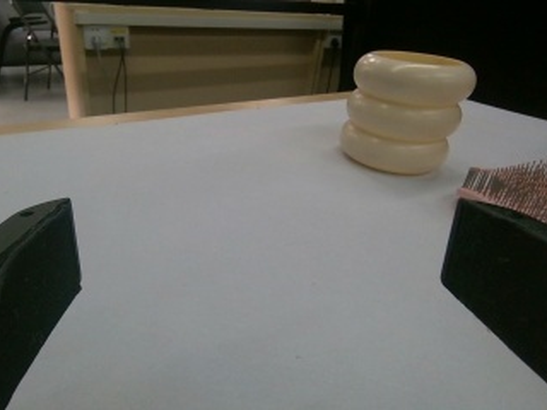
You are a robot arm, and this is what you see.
How wide should I open the fingers to get around the cup?
(A) 9.6 centimetres
(B) 14.7 centimetres

A

What's the distance to the cup from the camera position?
(A) 31.8 centimetres
(B) 66.3 centimetres

A

